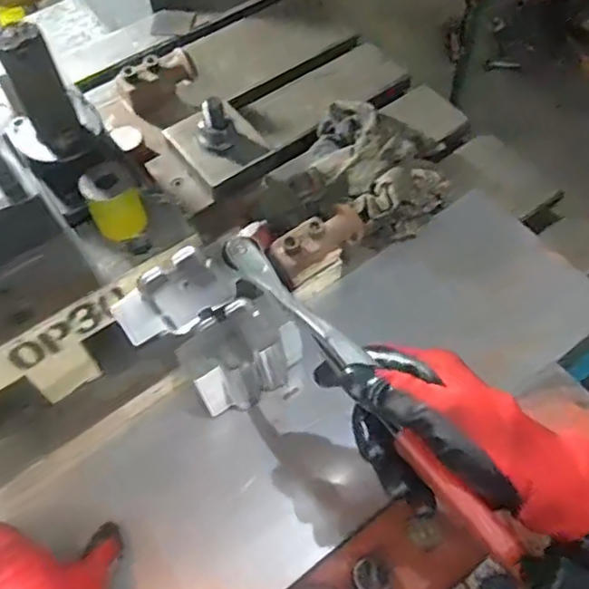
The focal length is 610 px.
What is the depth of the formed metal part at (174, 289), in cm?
44.4
